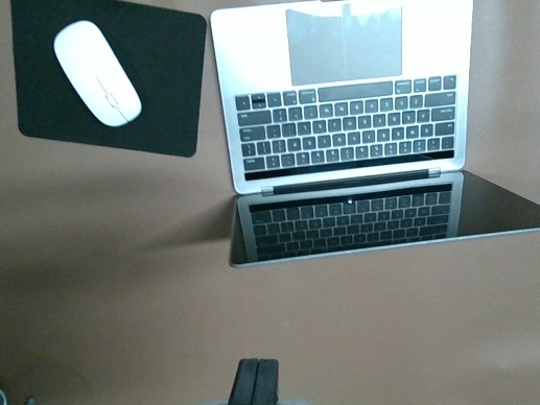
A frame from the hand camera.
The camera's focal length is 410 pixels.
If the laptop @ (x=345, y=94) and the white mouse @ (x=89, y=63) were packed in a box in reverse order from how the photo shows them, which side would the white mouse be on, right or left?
right

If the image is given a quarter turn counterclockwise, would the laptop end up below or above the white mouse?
above

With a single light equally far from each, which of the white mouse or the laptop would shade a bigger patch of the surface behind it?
the laptop

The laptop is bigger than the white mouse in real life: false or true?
true

